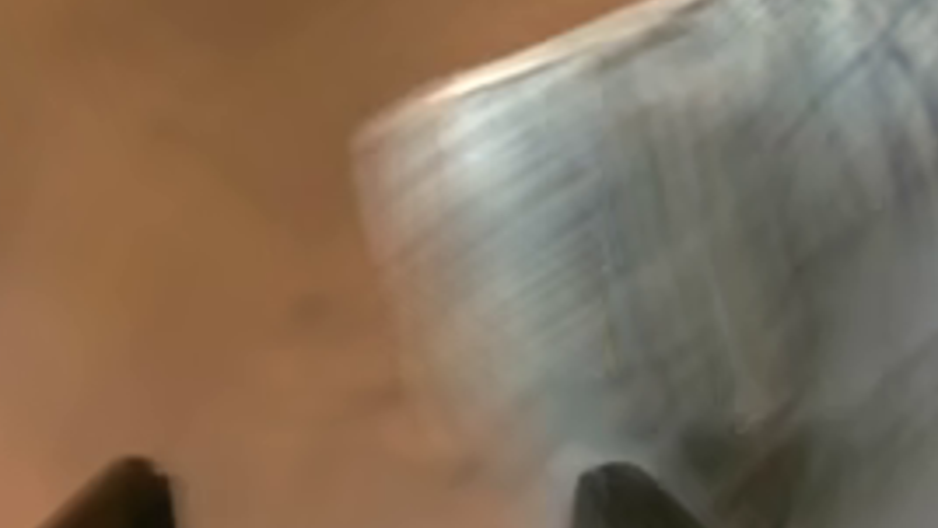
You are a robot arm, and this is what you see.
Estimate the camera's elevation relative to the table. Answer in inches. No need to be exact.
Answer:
11 inches.
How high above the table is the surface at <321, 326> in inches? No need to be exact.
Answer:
0 inches.
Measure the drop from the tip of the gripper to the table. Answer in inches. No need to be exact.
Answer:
8 inches.
